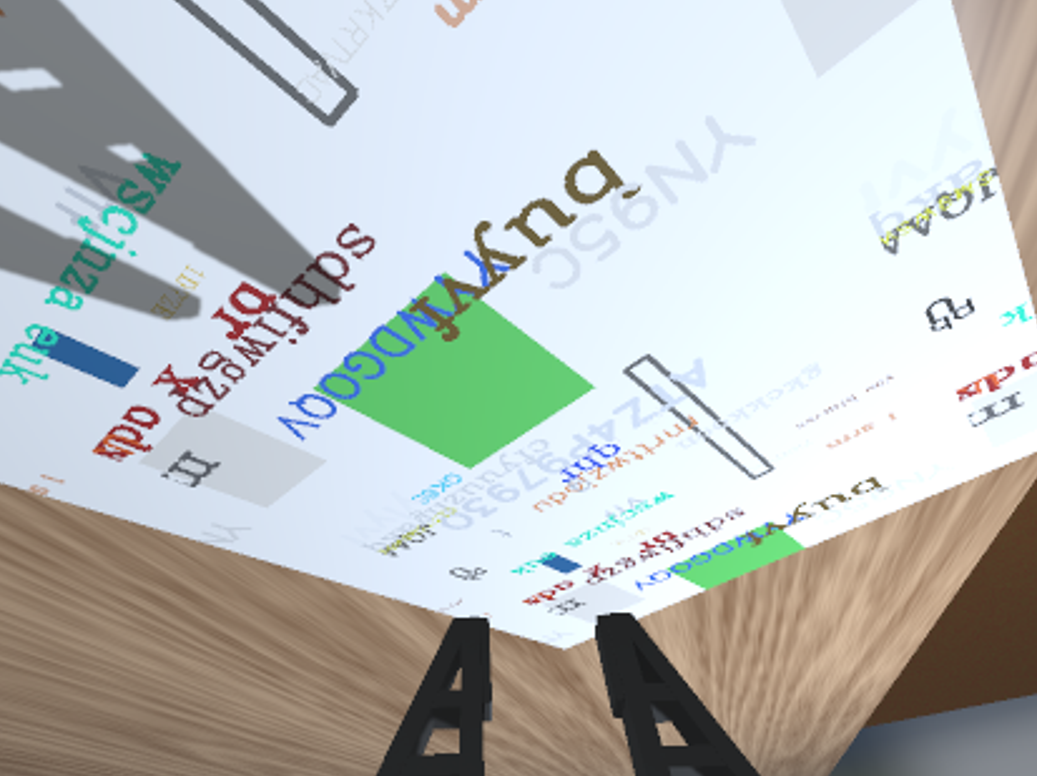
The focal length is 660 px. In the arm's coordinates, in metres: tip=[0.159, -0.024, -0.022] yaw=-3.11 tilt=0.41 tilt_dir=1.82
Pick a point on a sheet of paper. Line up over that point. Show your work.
Sheet of paper: pixel (370, 212)
Going straight down, the gripper lands at: (496, 364)
Error right in the picture ~ -0.024 m
Error up in the picture ~ 0.041 m
Picture right, in the arm's axes = (cos(yaw), sin(yaw)) = (cos(-3.11), sin(-3.11)) = (-1.000, -0.032)
Picture up, in the arm's axes = (-sin(yaw), cos(yaw)) = (0.032, -1.000)
Move = error right * picture right + error up * picture up = -0.024 * (-1.000, -0.032) + 0.041 * (0.032, -1.000) = (0.025, -0.040) m
New position = tip + move = (0.159, -0.024) + (0.025, -0.040) = (0.184, -0.064) m
Distance to move = sqrt(0.025**2 + (-0.040)**2) = 0.047 m
Already lined up (within 0.02 m)? 0.047 >= 0.02, so no
